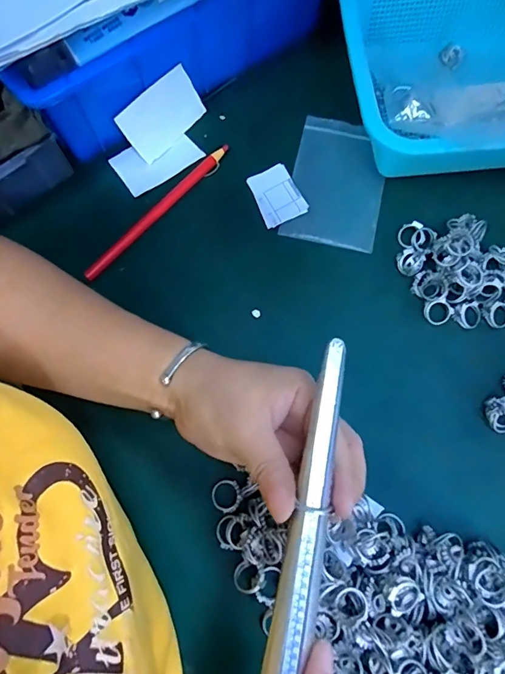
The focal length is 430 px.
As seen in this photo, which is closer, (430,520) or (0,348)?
(0,348)

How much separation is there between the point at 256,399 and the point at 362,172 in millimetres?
250

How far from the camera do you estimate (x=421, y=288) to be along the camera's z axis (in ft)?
1.142

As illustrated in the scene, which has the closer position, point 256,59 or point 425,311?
point 425,311

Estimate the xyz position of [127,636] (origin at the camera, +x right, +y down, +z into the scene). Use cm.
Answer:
(-5.9, 14.1, 20.3)

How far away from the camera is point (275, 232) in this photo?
0.366m

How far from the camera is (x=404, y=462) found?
31.6 cm

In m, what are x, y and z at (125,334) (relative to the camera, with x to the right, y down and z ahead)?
(-0.079, -0.001, 0.267)

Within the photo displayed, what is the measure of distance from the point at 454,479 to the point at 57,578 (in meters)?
0.265

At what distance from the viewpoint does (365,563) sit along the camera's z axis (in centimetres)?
27.5

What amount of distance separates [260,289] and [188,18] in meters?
0.214

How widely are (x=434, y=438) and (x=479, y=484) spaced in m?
0.044

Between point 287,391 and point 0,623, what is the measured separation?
0.158 m

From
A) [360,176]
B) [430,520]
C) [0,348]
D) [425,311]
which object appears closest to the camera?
[0,348]

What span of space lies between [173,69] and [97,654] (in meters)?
0.401

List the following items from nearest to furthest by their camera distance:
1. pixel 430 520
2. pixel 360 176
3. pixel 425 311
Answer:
1. pixel 430 520
2. pixel 425 311
3. pixel 360 176

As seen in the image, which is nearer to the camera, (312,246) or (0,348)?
(0,348)

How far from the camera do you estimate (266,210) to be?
370 mm

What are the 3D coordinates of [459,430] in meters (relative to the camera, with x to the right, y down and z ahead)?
(0.155, 0.069, 0.321)

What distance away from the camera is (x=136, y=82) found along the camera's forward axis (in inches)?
14.02

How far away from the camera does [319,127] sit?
0.394 m

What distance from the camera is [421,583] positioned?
0.885 ft

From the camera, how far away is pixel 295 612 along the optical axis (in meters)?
0.204
